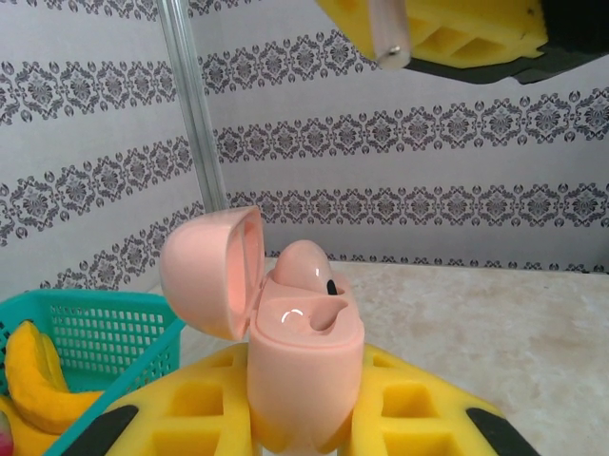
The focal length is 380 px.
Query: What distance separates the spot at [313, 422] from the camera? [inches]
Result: 2.4 inches.
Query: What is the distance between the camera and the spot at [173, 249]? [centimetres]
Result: 6.7 centimetres.
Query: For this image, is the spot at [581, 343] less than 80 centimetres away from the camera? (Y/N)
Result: Y.
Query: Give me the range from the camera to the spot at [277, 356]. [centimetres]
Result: 5.9 centimetres.
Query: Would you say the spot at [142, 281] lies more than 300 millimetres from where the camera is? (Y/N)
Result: Y.
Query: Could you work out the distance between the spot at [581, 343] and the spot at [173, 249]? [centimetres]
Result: 47.7 centimetres.
